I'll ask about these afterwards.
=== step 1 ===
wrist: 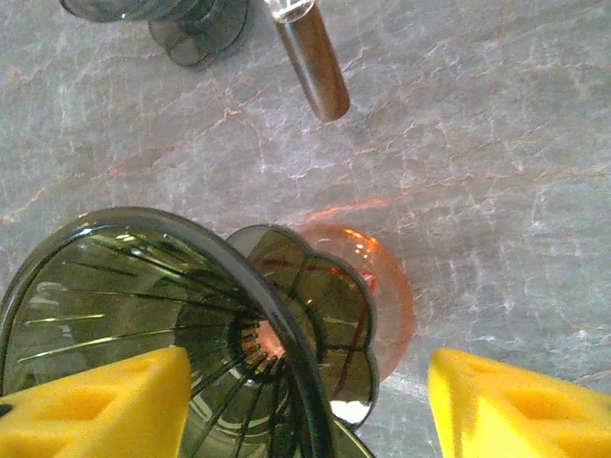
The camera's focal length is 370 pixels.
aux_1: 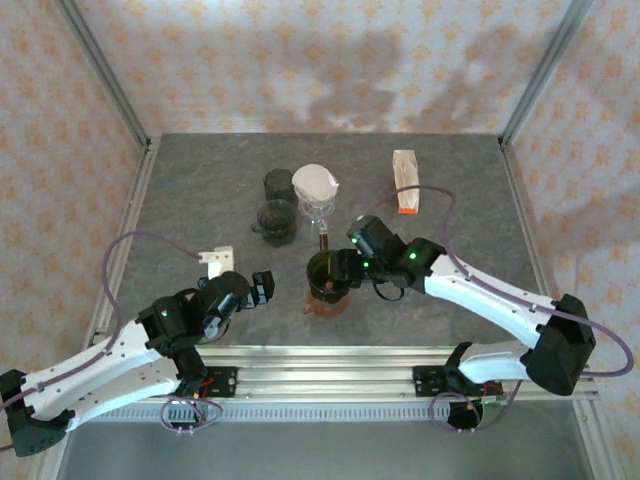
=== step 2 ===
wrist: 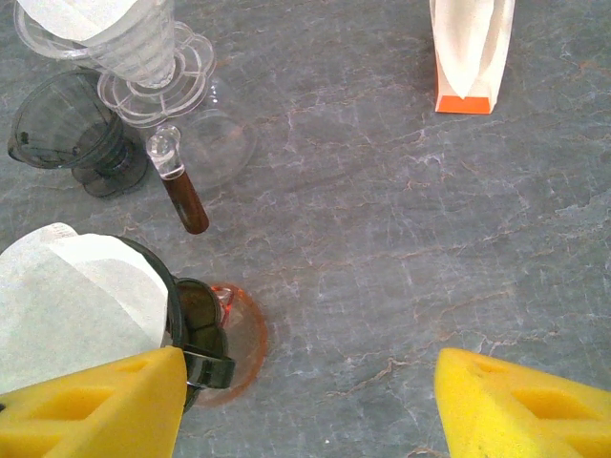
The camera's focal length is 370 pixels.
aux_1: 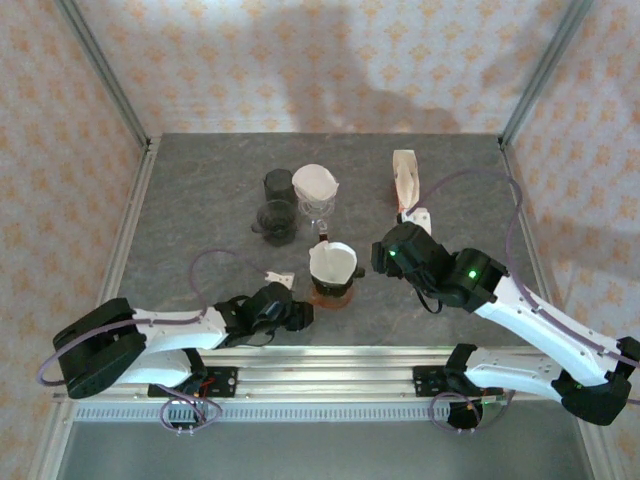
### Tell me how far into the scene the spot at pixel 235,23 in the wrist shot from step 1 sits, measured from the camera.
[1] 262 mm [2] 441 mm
1

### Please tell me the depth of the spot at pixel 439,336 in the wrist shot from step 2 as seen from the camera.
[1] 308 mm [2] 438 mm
1

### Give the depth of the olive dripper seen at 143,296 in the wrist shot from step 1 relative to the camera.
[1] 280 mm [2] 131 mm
2

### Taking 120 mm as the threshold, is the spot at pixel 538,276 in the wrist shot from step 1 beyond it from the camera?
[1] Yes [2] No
1

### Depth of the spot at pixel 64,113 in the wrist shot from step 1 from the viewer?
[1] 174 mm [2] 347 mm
2

